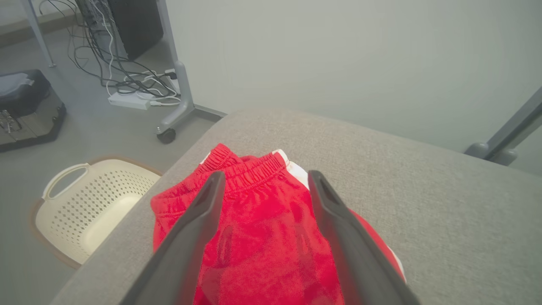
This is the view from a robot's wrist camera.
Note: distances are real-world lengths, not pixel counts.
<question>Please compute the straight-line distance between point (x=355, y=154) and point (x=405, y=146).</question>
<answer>Approximately 8.5 centimeters.</answer>
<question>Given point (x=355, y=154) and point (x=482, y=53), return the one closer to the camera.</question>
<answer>Point (x=355, y=154).</answer>
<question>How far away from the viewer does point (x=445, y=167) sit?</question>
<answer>Approximately 26.5 centimeters.</answer>
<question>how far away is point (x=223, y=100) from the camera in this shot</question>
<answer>Approximately 79.5 centimeters.</answer>
